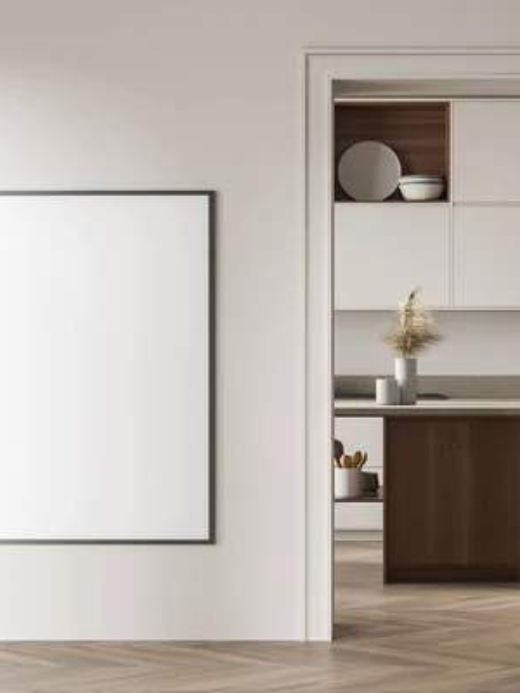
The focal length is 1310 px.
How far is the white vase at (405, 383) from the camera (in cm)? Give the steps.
Opposite edges: (406, 356), (405, 405)
Real span ≈ 24.4 cm
Apparent span = √((406 − 405)² + (405 − 356)²) = 49 px
Distance from the camera = focal length × real span ÷ apparent span = 1310 × 24.4 ÷ 49 = 652.3 cm
